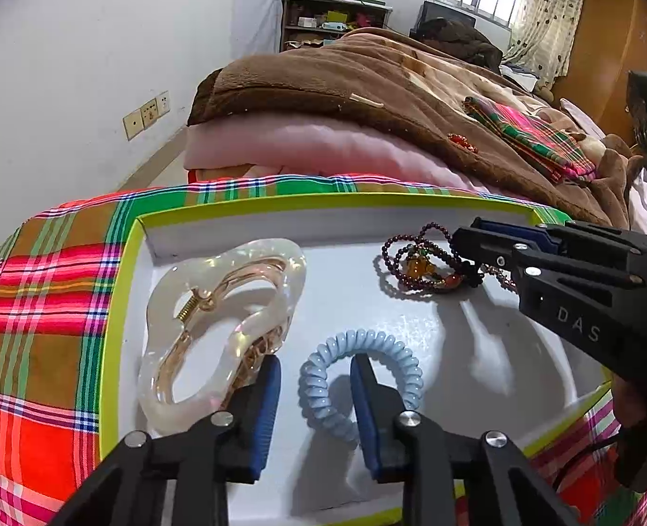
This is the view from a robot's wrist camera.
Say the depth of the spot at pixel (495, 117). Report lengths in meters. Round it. 0.49 meters
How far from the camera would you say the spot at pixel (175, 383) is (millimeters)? 115 millimeters
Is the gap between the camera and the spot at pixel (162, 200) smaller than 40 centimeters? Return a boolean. true
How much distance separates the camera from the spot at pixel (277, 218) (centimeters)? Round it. 16 centimeters
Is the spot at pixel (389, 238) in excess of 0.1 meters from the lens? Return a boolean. true
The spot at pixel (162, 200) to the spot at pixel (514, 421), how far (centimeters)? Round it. 26 centimeters
